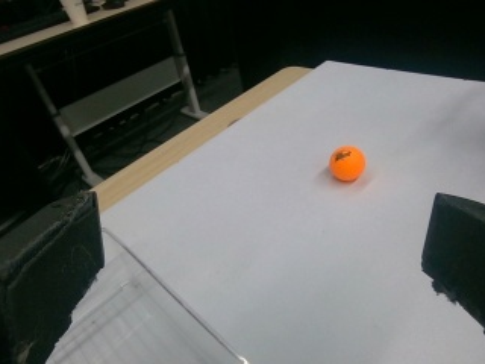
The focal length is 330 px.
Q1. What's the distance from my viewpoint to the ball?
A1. 371 mm.

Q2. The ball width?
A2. 40 mm.

